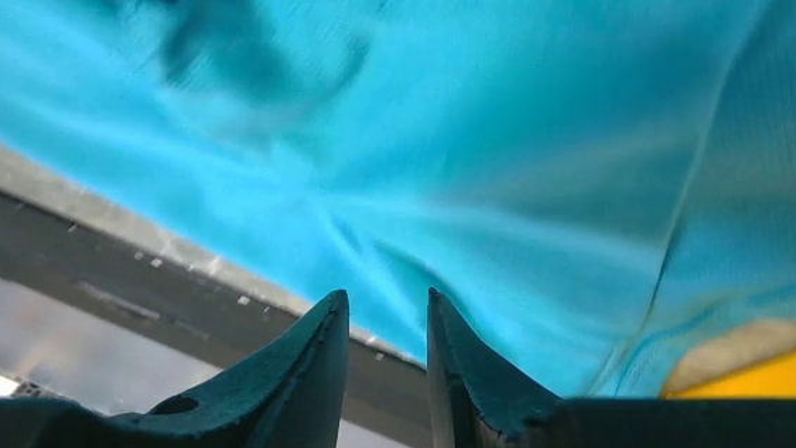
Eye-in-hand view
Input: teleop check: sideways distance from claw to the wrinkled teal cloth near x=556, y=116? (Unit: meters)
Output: right 0.044 m
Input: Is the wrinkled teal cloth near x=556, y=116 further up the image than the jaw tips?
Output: yes
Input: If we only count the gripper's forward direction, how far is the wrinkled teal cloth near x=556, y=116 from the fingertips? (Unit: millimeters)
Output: 36 mm
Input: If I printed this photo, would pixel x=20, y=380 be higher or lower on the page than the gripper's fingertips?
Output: lower
